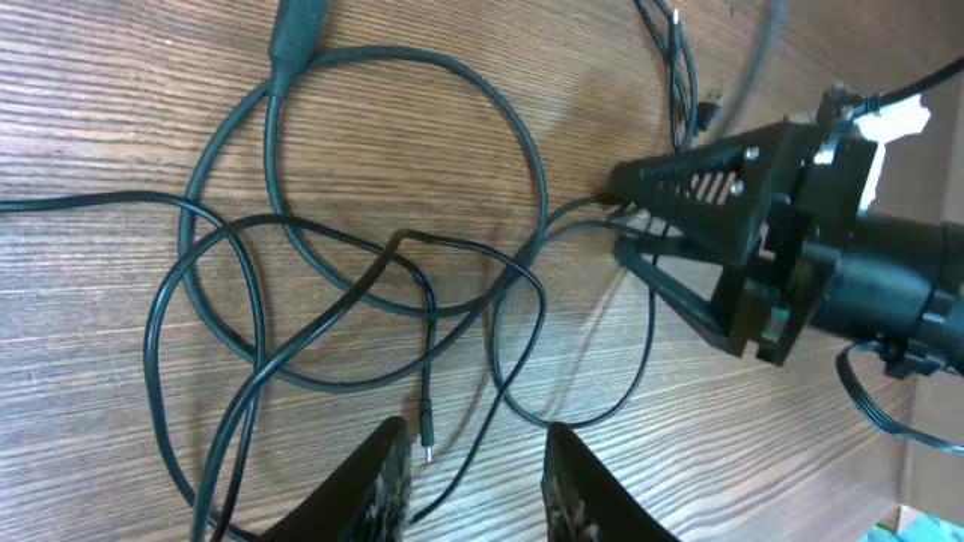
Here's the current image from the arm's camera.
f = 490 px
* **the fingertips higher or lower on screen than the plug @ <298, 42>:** Lower
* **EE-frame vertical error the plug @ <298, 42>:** Up 70 mm
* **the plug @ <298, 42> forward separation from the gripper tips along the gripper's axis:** 114 mm
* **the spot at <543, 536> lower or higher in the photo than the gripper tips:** Lower
